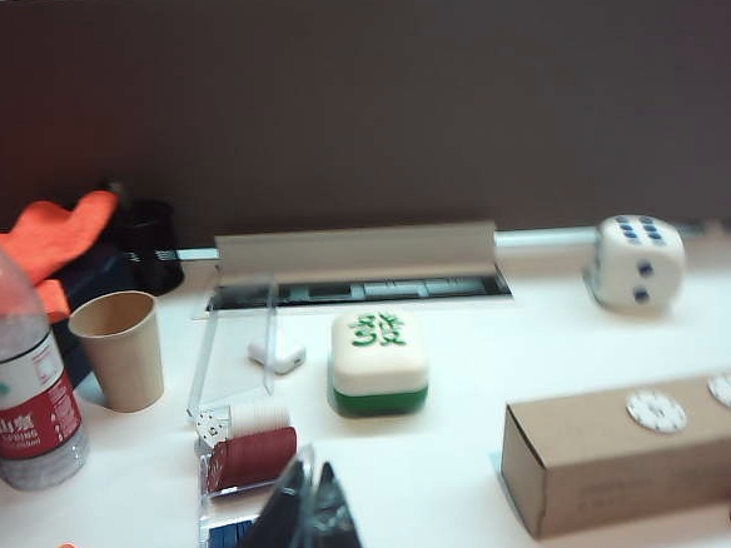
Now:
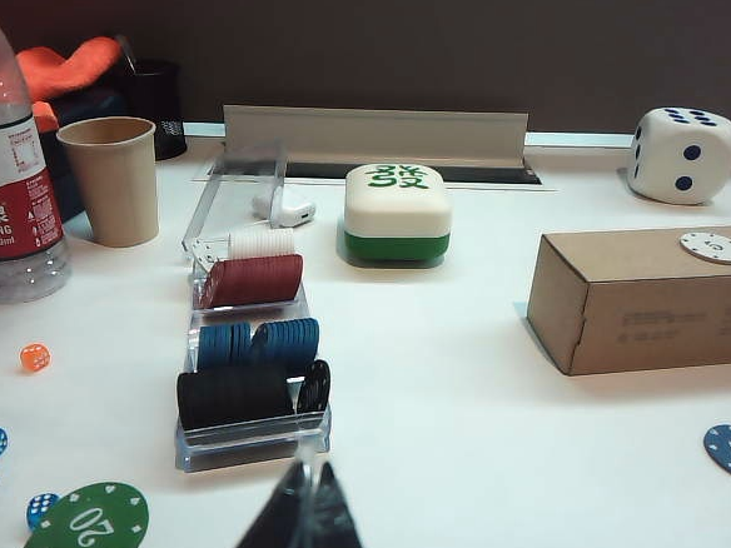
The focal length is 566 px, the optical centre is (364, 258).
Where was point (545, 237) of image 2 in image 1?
[509, 406]
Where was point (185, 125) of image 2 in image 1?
[180, 252]
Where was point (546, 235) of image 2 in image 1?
[510, 405]
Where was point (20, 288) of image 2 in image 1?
[46, 475]
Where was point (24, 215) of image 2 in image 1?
[47, 418]
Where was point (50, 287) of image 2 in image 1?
[72, 469]
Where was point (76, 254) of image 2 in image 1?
[91, 424]
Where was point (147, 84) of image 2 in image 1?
[144, 232]
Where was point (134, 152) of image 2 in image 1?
[140, 334]
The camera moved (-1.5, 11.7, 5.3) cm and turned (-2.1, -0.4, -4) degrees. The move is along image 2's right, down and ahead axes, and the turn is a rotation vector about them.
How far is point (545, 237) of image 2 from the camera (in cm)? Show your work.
In image 1: (509, 406)
Lens distortion: small
Corrected for the turn = (509, 406) rotated by (2.1, 0.4, 4) degrees = (502, 394)
Disparity in y = 394 − 237 = 157 px
Pixels from centre = 394 − 258 = 136 px
Depth = (focal length × move down − pixels from centre × move ahead) ÷ disparity = (566 × 11.7 − 136 × 5.3) ÷ 157 = (6622.2 − 720.8) ÷ 157 = 5901.4 ÷ 157 = 37.6 cm
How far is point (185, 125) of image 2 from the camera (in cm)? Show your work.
In image 1: (180, 252)
Lens distortion: small
Corrected for the turn = (180, 252) rotated by (2.1, 0.4, 4) degrees = (186, 219)
Disparity in y = 219 − 125 = 94 px
Pixels from centre = 219 − 258 = -39 px
Depth = (focal length × move down − pixels from centre × move ahead) ÷ disparity = (566 × 11.7 − (-39) × 5.3) ÷ 94 = (6622.2 − (-206.7)) ÷ 94 = 6828.9 ÷ 94 = 72.6 cm
